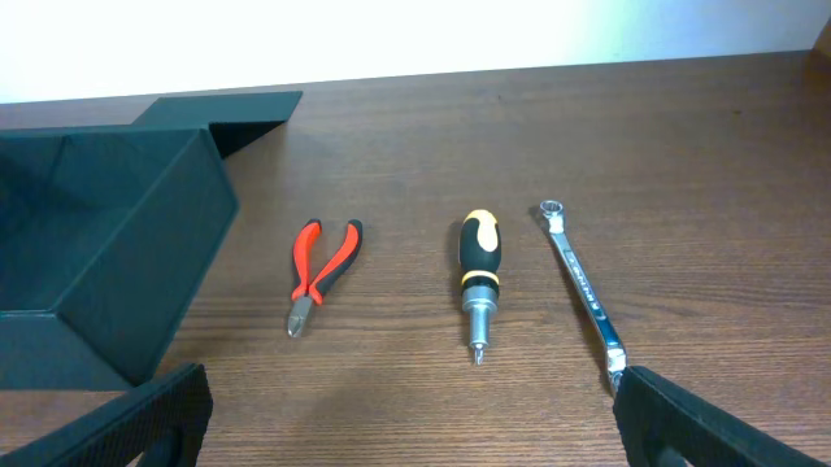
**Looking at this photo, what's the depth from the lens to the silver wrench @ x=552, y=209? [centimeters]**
34.8 cm.

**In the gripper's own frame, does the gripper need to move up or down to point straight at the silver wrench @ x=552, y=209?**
Down.

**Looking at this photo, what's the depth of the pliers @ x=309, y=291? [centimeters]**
29.0 cm.

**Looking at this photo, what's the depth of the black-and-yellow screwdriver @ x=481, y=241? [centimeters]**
29.1 cm.

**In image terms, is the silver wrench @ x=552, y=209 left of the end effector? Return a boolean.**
False

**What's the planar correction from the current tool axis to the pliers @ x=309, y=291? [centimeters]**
Left by 7.1 cm / down by 8.7 cm.

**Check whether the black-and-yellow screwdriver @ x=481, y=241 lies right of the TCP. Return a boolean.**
True

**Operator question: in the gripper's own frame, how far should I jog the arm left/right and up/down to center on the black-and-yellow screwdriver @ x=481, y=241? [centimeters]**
Right by 4.7 cm / down by 5.6 cm.

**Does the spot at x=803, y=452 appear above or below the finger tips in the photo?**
Below.

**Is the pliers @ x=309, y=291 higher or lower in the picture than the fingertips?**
Higher.

